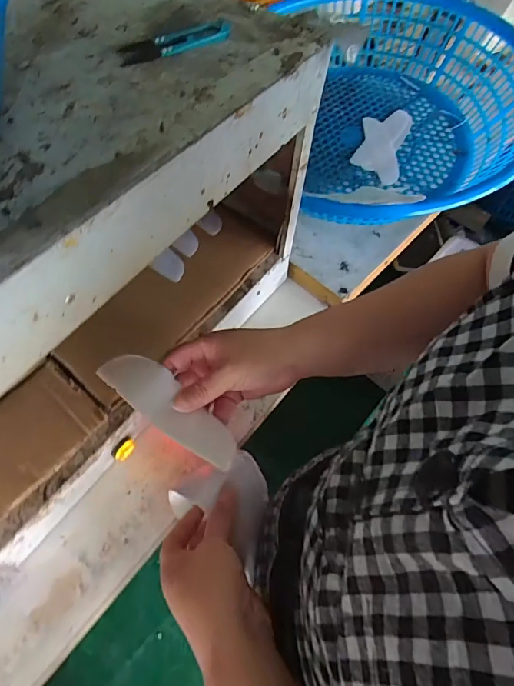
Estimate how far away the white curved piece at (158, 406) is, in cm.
37.1
